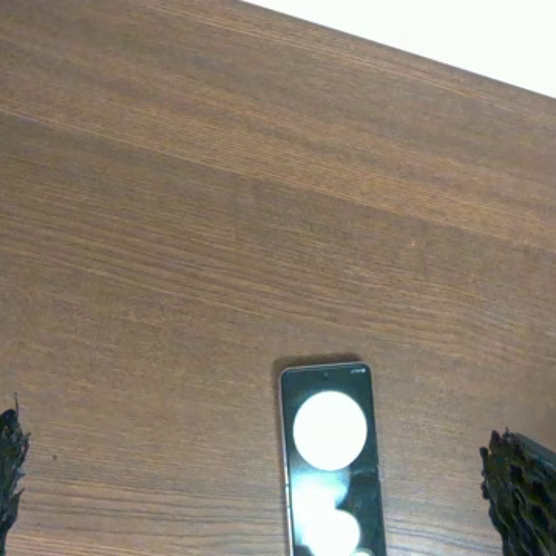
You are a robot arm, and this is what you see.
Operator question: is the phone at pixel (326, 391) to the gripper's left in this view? no
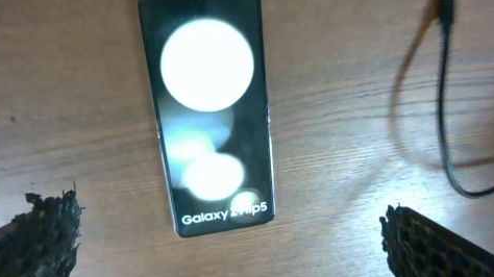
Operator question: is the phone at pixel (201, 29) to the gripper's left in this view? yes
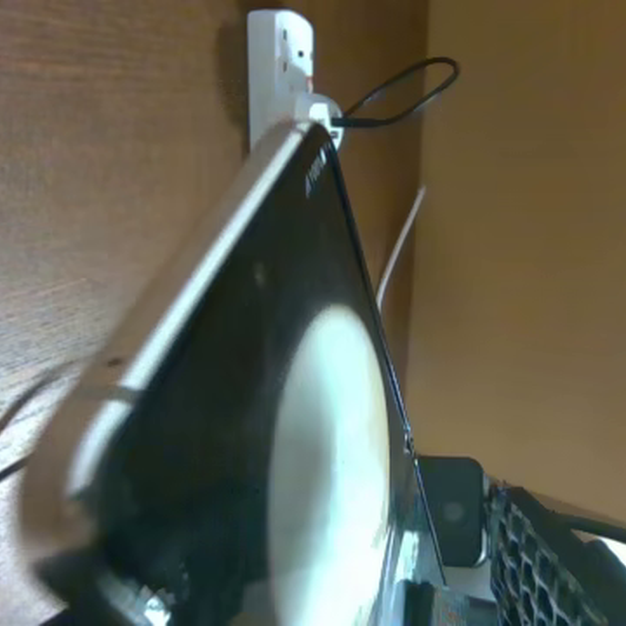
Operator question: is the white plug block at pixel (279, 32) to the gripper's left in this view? yes
